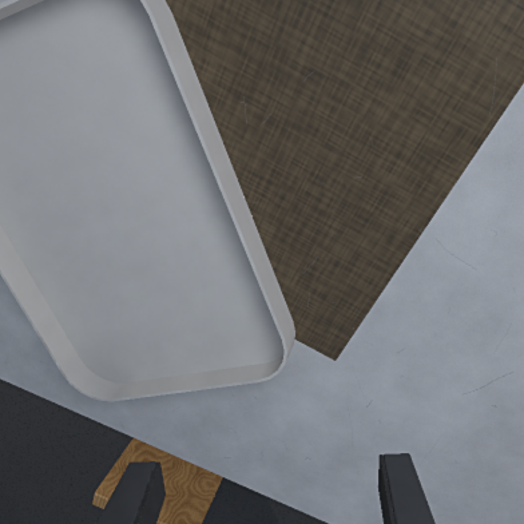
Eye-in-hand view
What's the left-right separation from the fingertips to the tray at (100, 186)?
Looks like 0.147 m to the left.
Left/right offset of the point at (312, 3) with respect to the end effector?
0.013 m to the right, more or less.
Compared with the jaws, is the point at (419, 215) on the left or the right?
That's right.
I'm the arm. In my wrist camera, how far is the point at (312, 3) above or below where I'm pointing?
Moving 0.121 m up aligns it.
